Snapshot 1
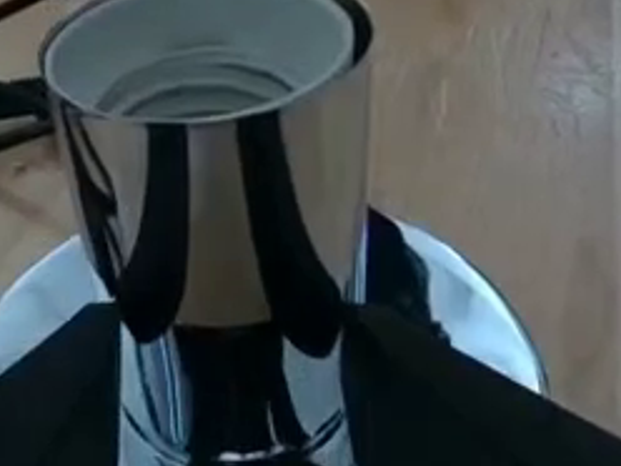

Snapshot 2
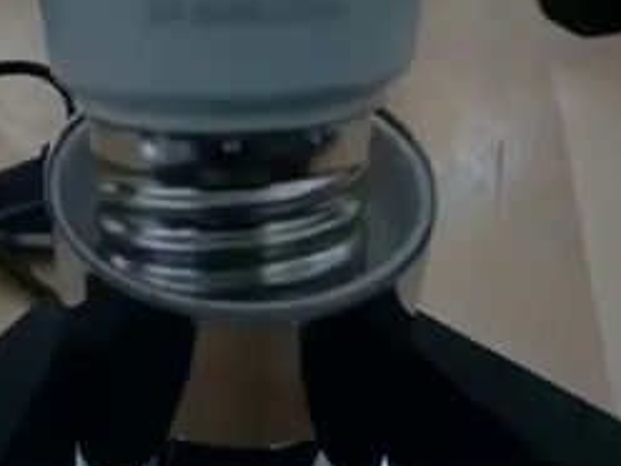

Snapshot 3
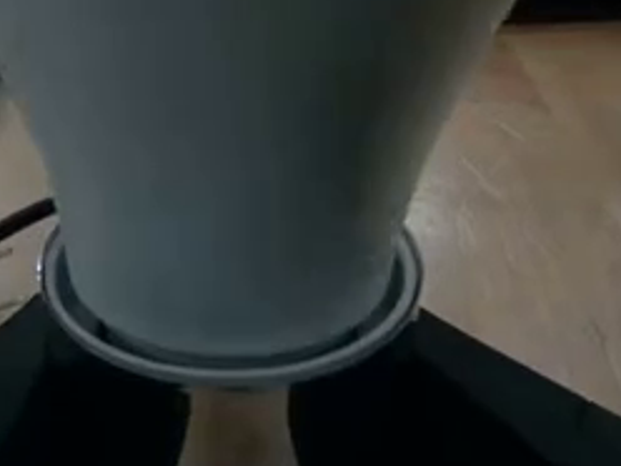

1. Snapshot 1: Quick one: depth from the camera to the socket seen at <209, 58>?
Roughly 10.2 cm.
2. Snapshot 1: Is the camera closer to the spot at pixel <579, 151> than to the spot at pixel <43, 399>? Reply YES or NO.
NO.
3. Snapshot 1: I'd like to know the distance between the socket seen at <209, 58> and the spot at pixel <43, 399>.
Roughly 4.9 cm.
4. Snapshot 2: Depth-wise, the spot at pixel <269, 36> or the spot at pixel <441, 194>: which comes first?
The spot at pixel <269, 36>.
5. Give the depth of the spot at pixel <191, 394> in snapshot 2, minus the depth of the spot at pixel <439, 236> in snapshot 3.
-15.2 cm.
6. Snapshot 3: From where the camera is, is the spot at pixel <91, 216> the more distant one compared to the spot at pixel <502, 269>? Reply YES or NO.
NO.
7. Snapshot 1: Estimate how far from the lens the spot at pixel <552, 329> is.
Roughly 16.8 cm.
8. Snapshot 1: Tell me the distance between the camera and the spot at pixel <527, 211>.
Roughly 19.7 cm.
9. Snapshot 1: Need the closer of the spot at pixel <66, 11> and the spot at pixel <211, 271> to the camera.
The spot at pixel <211, 271>.
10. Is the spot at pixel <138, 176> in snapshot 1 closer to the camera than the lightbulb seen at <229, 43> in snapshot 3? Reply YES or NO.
NO.
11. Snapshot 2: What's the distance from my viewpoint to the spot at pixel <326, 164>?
Roughly 7.1 cm.
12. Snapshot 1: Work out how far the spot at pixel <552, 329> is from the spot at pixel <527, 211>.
Roughly 3.7 cm.
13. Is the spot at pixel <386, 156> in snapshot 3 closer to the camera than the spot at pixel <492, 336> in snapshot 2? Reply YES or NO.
YES.
